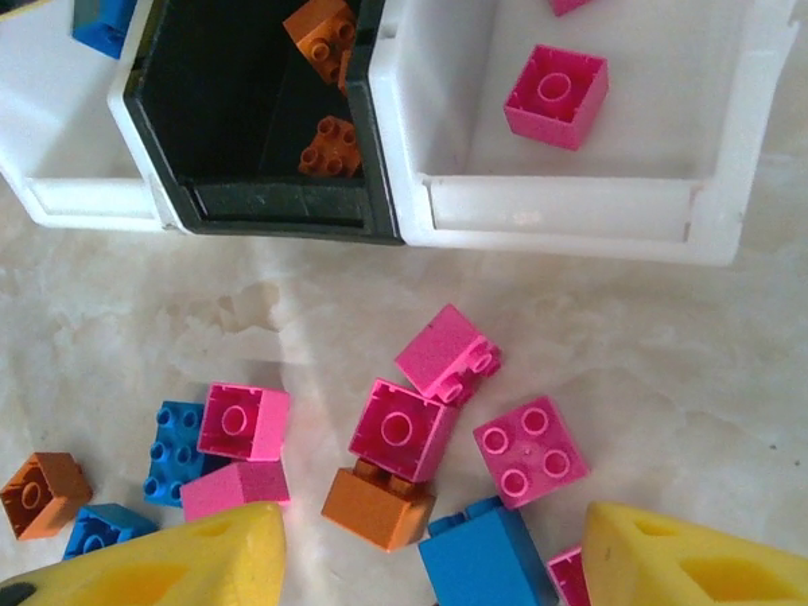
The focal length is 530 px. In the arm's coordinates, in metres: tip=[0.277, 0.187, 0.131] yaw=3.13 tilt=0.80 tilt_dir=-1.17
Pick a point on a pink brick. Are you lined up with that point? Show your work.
Pink brick: pixel (531, 454)
Where the gripper would land, going straight down: (552, 500)
Offset right in the image ≈ -0.003 m
Offset up in the image ≈ 0.016 m
Image right, in the arm's axes = (cos(yaw), sin(yaw)) = (cos(3.13), sin(3.13)) = (-1.000, 0.012)
Image up, in the arm's axes = (-sin(yaw), cos(yaw)) = (-0.012, -1.000)
Move = offset right × image right + offset up × image up = -0.003 × (-1.000, 0.012) + 0.016 × (-0.012, -1.000) = (0.003, -0.016) m
Target = tip + move = (0.277, 0.187) + (0.003, -0.016) = (0.280, 0.171) m
Distance to move = √(0.003² + (-0.016)²) = 0.016 m
Lined up (within 0.02 m)? 0.016 < 0.02, so yes
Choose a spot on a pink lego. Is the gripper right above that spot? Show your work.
Pink lego: pixel (558, 94)
Where the gripper would land, going straight down: (552, 500)
Offset right in the image ≈ 0.016 m
Offset up in the image ≈ 0.161 m
Image right, in the arm's axes = (cos(yaw), sin(yaw)) = (cos(3.13), sin(3.13)) = (-1.000, 0.012)
Image up, in the arm's axes = (-sin(yaw), cos(yaw)) = (-0.012, -1.000)
Move = offset right × image right + offset up × image up = 0.016 × (-1.000, 0.012) + 0.161 × (-0.012, -1.000) = (-0.018, -0.161) m
Target = tip + move = (0.277, 0.187) + (-0.018, -0.161) = (0.259, 0.026) m
Distance to move = √((-0.018)² + (-0.161)²) = 0.162 m
Lined up (within 0.02 m)? 0.162 ≥ 0.02, so no
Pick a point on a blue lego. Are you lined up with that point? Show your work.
Blue lego: pixel (489, 578)
Where the gripper would land, going straight down: (552, 500)
Offset right in the image ≈ -0.017 m
Offset up in the image ≈ -0.024 m
Image right, in the arm's axes = (cos(yaw), sin(yaw)) = (cos(3.13), sin(3.13)) = (-1.000, 0.012)
Image up, in the arm's axes = (-sin(yaw), cos(yaw)) = (-0.012, -1.000)
Move = offset right × image right + offset up × image up = -0.017 × (-1.000, 0.012) + (-0.024) × (-0.012, -1.000) = (0.017, 0.024) m
Target = tip + move = (0.277, 0.187) + (0.017, 0.024) = (0.294, 0.211) m
Distance to move = √(0.017² + 0.024²) = 0.029 m
Lined up (within 0.02 m)? 0.029 ≥ 0.02, so no
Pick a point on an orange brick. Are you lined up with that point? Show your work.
Orange brick: pixel (43, 497)
Where the gripper would land, going straight down: (552, 500)
Offset right in the image ≈ -0.257 m
Offset up in the image ≈ -0.003 m
Image right, in the arm's axes = (cos(yaw), sin(yaw)) = (cos(3.13), sin(3.13)) = (-1.000, 0.012)
Image up, in the arm's axes = (-sin(yaw), cos(yaw)) = (-0.012, -1.000)
Move = offset right × image right + offset up × image up = -0.257 × (-1.000, 0.012) + (-0.003) × (-0.012, -1.000) = (0.257, 0.000) m
Target = tip + move = (0.277, 0.187) + (0.257, 0.000) = (0.534, 0.187) m
Distance to move = √(0.257² + 0.000²) = 0.257 m
Lined up (within 0.02 m)? 0.257 ≥ 0.02, so no
